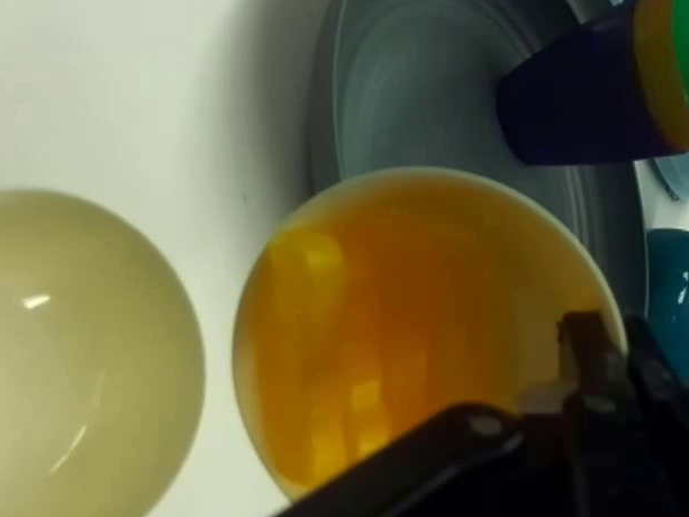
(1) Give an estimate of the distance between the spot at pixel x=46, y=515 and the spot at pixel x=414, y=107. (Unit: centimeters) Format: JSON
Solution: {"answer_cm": 22.8}
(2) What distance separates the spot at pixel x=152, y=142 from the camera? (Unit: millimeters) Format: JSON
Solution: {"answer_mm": 266}
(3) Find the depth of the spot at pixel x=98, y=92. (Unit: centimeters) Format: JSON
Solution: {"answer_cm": 25.6}
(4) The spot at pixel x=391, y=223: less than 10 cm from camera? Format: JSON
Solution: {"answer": false}
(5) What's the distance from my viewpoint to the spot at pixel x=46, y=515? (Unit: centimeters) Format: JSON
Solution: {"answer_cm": 20.0}
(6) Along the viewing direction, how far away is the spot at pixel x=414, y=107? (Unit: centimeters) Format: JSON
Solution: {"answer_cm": 36.2}
